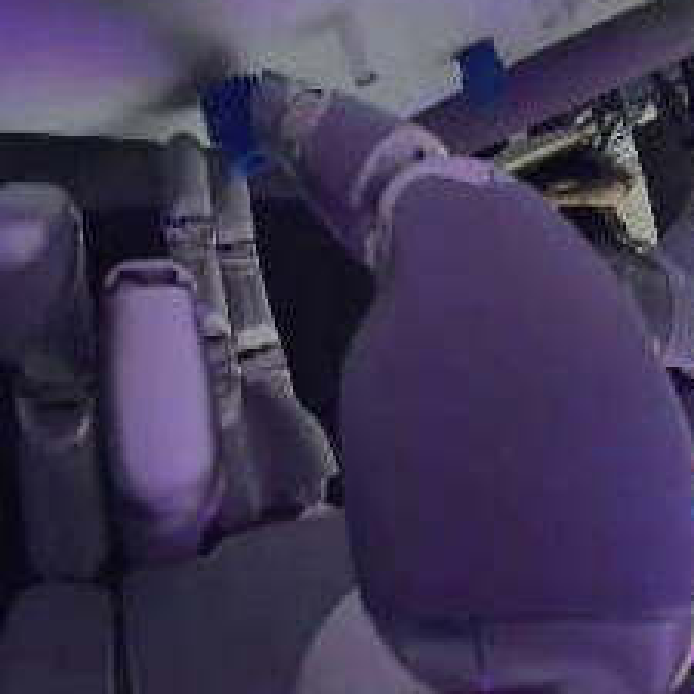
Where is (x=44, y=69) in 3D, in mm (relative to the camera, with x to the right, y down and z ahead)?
(-72, -50, 73)

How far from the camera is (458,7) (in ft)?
0.432

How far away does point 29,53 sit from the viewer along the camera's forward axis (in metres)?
0.066

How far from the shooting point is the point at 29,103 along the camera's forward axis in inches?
3.14

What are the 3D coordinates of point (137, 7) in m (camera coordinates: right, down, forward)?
(-0.047, -0.059, 0.072)

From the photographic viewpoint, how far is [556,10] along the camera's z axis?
6.20 inches

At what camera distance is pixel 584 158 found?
4.521 feet

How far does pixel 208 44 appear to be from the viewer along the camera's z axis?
0.324 feet

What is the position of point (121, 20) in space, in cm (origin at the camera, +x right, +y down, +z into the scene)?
(-5.1, -5.8, 7.3)

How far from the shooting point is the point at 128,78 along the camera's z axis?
0.310ft

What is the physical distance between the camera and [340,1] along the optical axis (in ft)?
0.342

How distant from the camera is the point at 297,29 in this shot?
0.360 ft
